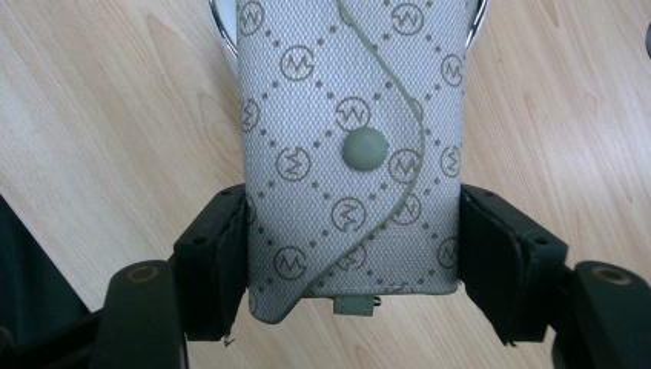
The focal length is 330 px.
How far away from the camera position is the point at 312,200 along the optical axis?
0.272ft

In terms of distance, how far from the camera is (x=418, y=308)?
0.865ft

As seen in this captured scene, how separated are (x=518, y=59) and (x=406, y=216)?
9.98 inches

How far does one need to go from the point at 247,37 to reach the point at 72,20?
0.190m

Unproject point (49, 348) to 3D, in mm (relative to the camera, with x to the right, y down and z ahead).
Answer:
(-49, 29, 59)

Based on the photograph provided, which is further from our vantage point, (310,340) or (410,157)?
(310,340)

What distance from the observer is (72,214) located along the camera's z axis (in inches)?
8.11

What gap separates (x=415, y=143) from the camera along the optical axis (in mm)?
82

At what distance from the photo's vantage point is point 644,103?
29.9 cm

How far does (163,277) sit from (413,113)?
2.58 inches

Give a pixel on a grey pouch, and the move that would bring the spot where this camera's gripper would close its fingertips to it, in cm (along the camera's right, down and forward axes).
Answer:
(353, 154), offset (-0.2, -1.4, -3.2)

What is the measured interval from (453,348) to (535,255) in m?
0.250

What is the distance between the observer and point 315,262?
0.277ft

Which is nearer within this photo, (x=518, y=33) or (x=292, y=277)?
(x=292, y=277)

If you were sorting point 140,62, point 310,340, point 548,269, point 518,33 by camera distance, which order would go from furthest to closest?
1. point 518,33
2. point 310,340
3. point 140,62
4. point 548,269

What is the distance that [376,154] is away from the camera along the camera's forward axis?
0.081m

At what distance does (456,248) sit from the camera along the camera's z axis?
8.9 cm

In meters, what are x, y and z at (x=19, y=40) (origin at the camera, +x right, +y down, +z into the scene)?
(-0.179, -0.084, 0.195)
